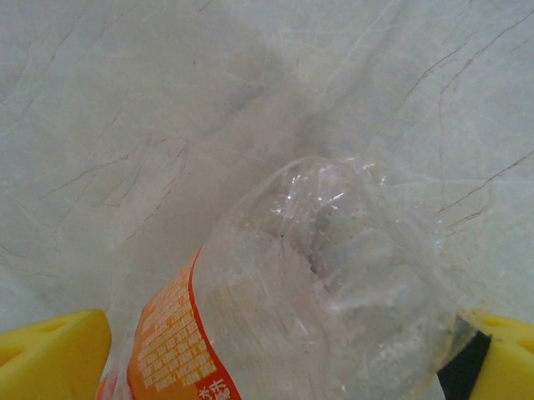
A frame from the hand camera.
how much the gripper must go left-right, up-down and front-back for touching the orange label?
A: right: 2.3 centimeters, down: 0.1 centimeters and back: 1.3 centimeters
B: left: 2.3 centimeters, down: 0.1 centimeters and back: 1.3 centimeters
B: left: 2.3 centimeters, down: 0.1 centimeters and back: 1.3 centimeters
